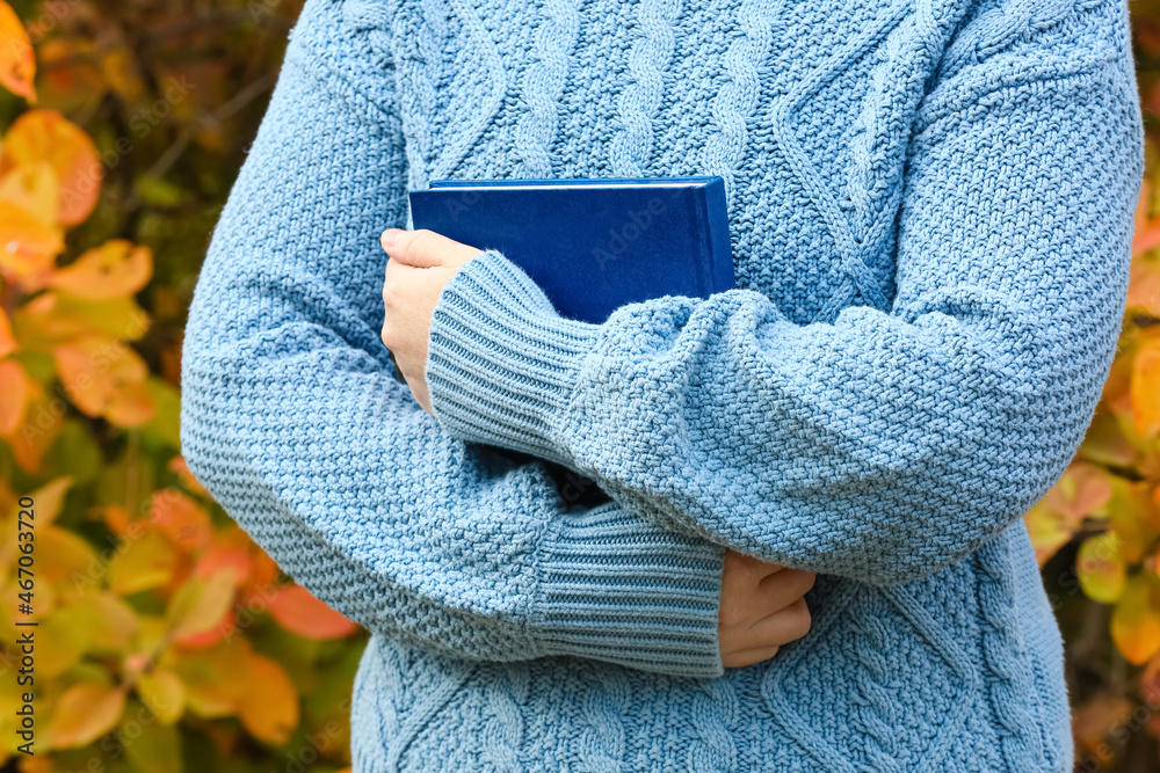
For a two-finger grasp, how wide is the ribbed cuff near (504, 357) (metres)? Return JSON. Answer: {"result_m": 0.096}
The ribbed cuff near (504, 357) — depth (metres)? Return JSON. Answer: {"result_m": 0.705}
